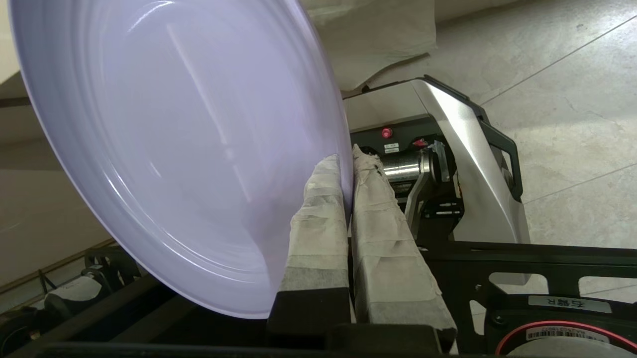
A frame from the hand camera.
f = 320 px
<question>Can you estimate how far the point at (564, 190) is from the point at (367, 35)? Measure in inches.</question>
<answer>26.9 in</answer>
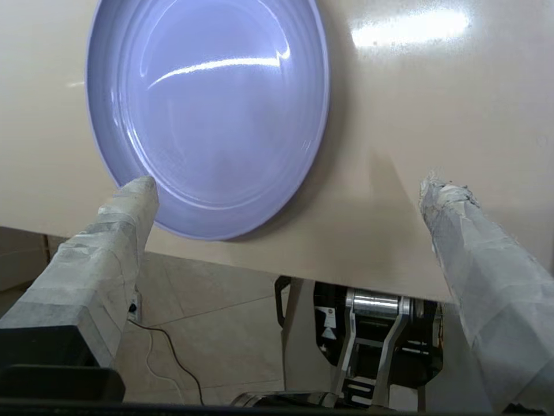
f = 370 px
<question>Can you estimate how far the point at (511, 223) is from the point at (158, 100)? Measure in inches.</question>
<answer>9.8 in</answer>
